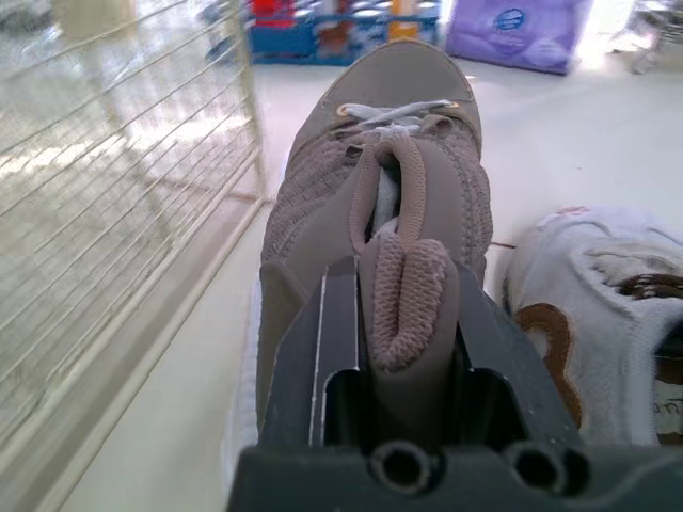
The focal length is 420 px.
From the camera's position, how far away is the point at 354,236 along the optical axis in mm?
103

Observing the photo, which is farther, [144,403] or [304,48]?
[304,48]

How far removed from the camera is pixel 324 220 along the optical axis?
11.3 cm

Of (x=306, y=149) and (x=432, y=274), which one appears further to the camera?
(x=306, y=149)

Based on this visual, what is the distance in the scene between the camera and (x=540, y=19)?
1.279 feet

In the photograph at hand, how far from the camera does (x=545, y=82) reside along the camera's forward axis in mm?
410

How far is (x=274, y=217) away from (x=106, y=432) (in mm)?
104

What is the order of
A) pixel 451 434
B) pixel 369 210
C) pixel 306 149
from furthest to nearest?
pixel 306 149 > pixel 369 210 > pixel 451 434

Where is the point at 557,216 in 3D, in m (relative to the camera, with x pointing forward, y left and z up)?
(0.225, -0.118, 0.022)

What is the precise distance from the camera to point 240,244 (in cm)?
22.1

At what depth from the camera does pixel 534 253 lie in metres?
0.20

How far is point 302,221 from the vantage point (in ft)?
0.40

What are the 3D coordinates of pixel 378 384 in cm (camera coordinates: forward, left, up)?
(6.4, -0.6, -2.0)

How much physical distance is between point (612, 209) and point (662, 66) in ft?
0.93

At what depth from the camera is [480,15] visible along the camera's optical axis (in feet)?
1.26

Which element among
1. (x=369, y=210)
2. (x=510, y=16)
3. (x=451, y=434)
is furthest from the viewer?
(x=510, y=16)

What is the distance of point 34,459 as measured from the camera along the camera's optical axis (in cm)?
14.8

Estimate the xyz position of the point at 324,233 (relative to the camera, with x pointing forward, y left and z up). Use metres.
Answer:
(0.110, 0.004, 0.006)

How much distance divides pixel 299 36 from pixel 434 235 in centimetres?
40.1

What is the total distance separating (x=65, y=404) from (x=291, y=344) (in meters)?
0.14

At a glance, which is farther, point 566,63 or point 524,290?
point 566,63

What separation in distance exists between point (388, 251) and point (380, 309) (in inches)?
0.49

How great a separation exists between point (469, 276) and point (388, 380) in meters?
0.03
